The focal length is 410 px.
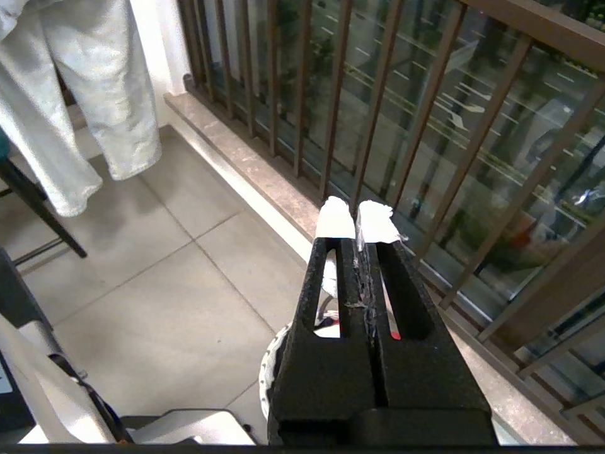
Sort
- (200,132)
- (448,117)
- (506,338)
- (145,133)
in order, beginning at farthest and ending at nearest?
(200,132)
(145,133)
(506,338)
(448,117)

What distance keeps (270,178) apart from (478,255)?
2.599 feet

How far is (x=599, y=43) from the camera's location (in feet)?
1.66

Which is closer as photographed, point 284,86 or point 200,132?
point 284,86

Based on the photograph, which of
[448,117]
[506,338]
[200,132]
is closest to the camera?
[448,117]

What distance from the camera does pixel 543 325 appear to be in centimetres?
91.3

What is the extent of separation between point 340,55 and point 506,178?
0.47 metres

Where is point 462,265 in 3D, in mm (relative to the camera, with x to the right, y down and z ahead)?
(415, 98, 1037)

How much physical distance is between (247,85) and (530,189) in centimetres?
94.7

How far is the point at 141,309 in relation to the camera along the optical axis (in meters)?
1.47

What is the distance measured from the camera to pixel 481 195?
0.86 meters

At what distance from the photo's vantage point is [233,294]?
4.957 feet

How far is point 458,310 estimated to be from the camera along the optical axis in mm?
1130

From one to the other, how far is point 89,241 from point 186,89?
29.12 inches

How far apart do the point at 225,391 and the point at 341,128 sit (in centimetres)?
88.8

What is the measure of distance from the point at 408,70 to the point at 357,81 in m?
0.16

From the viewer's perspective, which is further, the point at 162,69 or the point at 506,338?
the point at 162,69

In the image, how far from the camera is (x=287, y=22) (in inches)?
41.41

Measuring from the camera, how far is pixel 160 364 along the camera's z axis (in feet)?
4.46

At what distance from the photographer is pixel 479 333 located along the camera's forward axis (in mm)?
1076

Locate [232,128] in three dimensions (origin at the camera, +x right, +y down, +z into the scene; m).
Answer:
(-0.266, -0.383, 1.598)

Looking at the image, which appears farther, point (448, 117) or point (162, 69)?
point (162, 69)

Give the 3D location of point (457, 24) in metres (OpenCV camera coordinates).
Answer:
(0.264, -0.344, 0.679)
